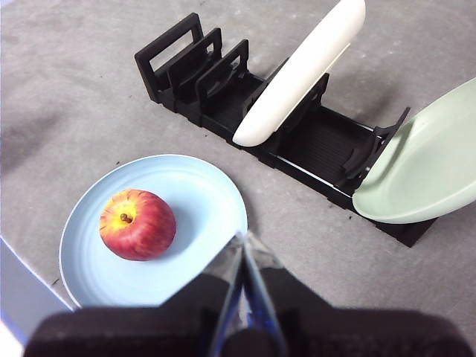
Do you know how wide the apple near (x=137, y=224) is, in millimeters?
about 74 mm
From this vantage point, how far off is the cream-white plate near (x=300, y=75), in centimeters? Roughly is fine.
about 28 cm
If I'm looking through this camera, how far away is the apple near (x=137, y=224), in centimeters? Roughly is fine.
about 32 cm
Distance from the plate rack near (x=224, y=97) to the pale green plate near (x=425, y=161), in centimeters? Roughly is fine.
about 28 cm
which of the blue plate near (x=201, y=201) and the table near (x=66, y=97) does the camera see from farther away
the table
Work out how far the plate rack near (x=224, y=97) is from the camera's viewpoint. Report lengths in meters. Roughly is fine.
about 0.49 m
